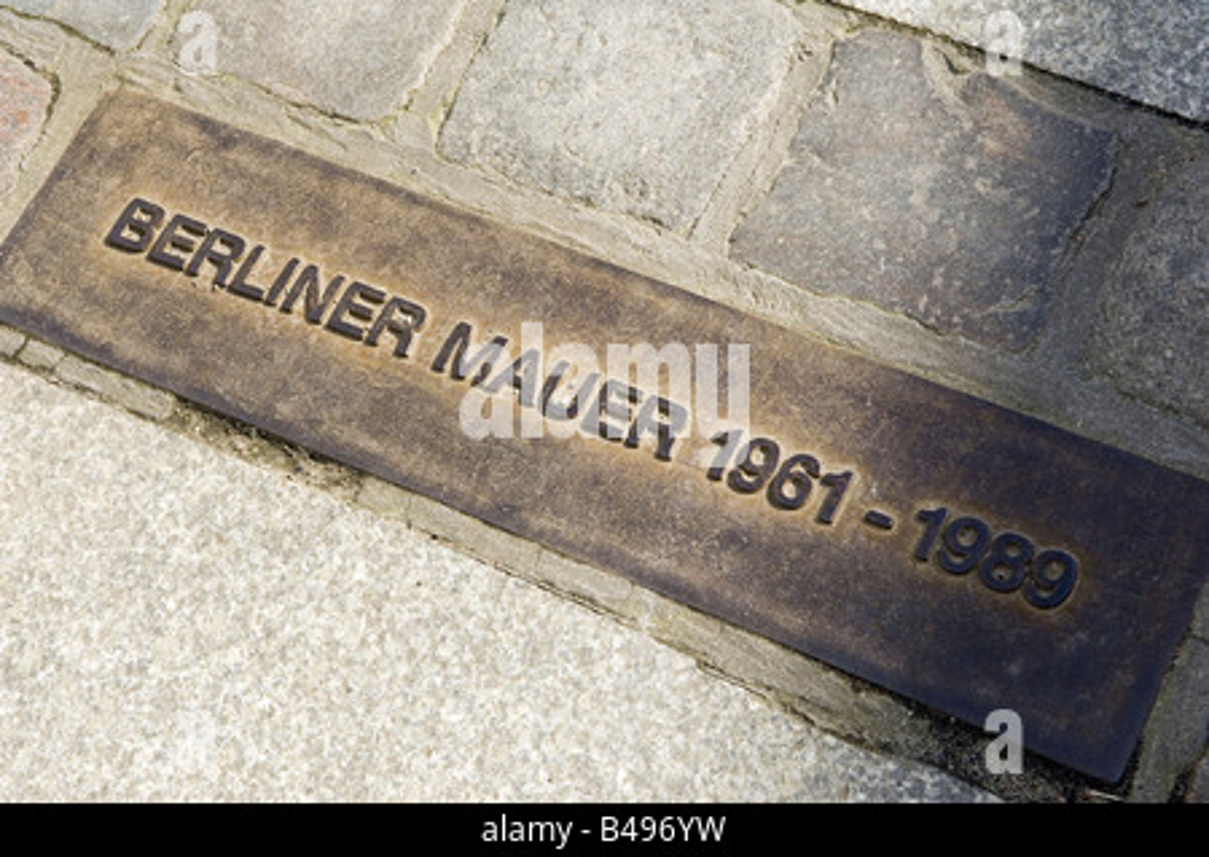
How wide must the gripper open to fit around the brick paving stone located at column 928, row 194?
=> 15.5 cm.
